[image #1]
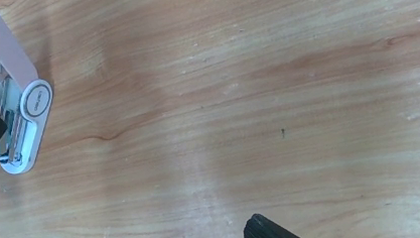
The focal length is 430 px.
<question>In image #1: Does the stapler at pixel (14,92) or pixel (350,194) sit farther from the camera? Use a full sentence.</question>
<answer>Between the stapler at pixel (14,92) and pixel (350,194), the more distant from the lens is the stapler at pixel (14,92).</answer>
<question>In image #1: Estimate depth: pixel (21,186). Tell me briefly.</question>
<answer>The scene depth at pixel (21,186) is 10.7 inches.</answer>
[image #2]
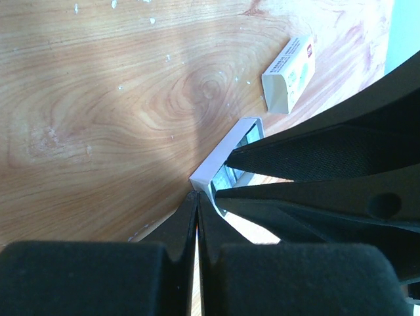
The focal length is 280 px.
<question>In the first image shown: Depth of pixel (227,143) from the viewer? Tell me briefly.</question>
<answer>The depth of pixel (227,143) is 9.0 inches.</answer>
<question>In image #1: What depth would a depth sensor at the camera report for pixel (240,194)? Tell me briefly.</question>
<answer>The range from the camera to pixel (240,194) is 8.9 inches.</answer>
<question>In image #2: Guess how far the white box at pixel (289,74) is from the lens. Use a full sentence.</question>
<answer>The white box at pixel (289,74) has a depth from the camera of 7.3 inches.</answer>
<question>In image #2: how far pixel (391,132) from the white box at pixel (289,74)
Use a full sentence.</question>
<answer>The segment joining pixel (391,132) and the white box at pixel (289,74) has a length of 3.5 inches.</answer>
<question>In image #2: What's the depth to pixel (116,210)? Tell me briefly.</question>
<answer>The distance between the lens and pixel (116,210) is 4.5 inches.</answer>
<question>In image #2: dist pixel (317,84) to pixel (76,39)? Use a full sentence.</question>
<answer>Measured in 3D, the distance from pixel (317,84) to pixel (76,39) is 9.6 inches.</answer>
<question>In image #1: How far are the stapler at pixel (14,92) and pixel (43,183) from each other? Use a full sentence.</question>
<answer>The segment joining the stapler at pixel (14,92) and pixel (43,183) has a length of 2.4 inches.</answer>
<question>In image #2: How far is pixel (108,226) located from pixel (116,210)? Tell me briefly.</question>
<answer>Straight-line distance, pixel (108,226) to pixel (116,210): 0.3 inches.</answer>
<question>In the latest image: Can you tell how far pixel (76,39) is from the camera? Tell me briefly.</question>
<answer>In camera coordinates, pixel (76,39) has a depth of 3.5 inches.</answer>
